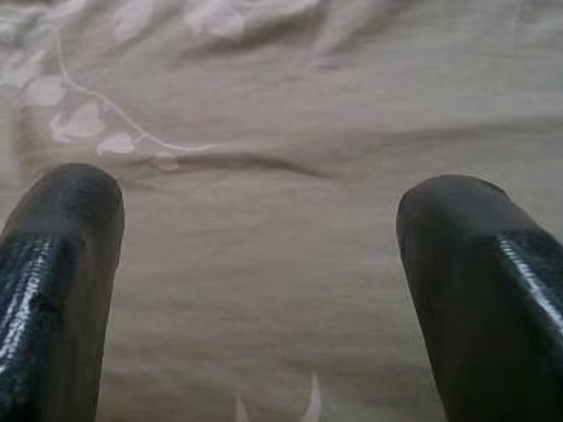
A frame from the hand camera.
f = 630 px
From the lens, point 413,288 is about 105 millimetres away.
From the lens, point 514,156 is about 268 millimetres away.
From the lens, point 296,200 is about 255 millimetres away.
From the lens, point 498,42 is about 303 millimetres away.
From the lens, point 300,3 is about 314 millimetres away.
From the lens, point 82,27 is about 303 millimetres away.
